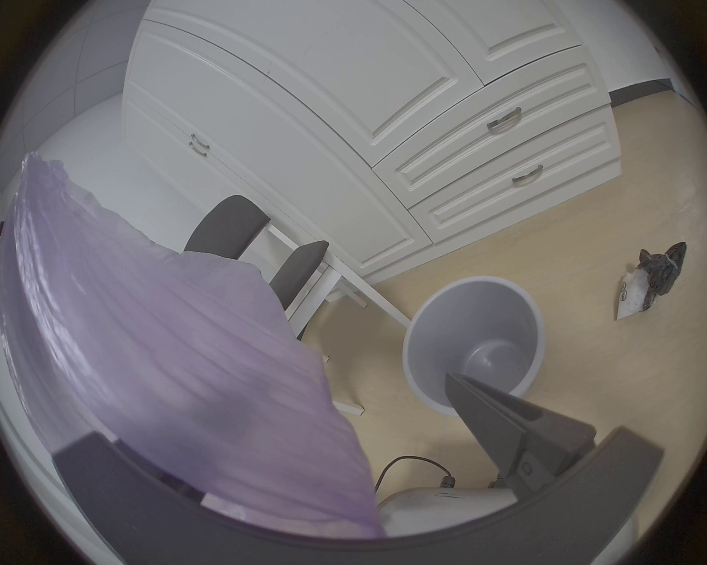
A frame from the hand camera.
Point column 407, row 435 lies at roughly 42 cm from the camera.
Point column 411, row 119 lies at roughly 40 cm from the camera.
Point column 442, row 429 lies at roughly 37 cm from the camera.
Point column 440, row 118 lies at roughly 37 cm from the camera.
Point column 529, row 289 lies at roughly 40 cm from the camera.
